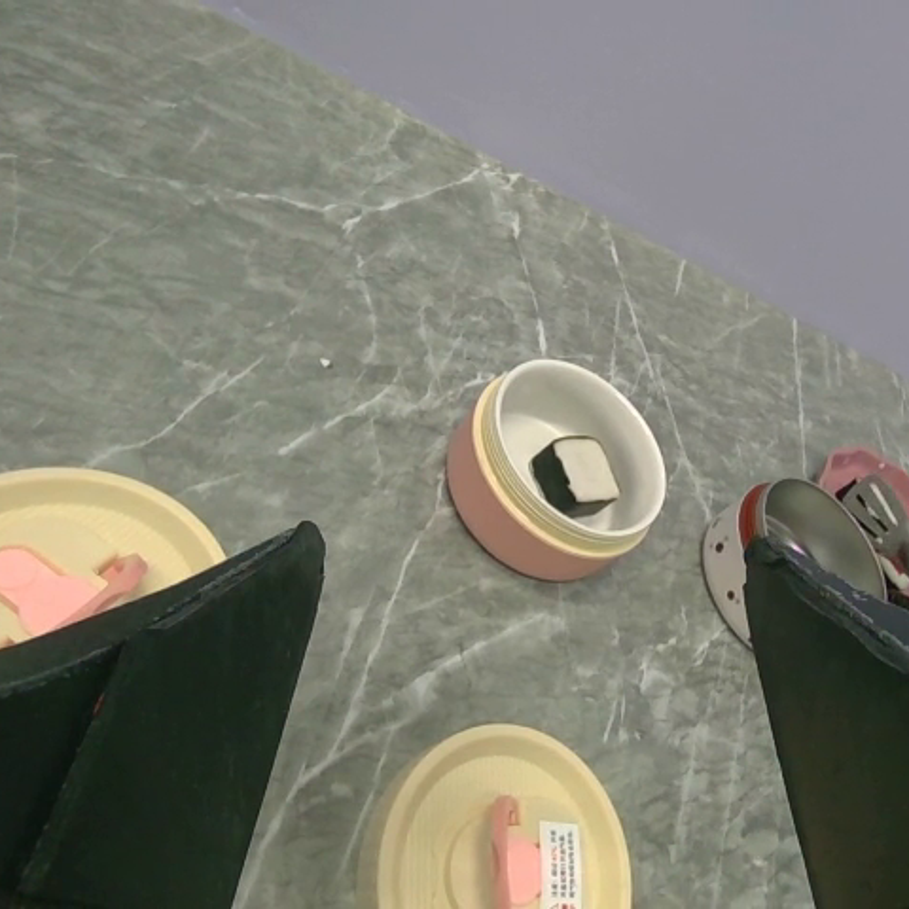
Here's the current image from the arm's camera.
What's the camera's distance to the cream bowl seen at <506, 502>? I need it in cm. 36.2 centimeters
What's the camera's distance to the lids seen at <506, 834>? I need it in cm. 29.8 centimeters
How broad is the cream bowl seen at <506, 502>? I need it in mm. 109 millimeters
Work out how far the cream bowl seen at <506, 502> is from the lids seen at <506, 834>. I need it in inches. 5.7 inches
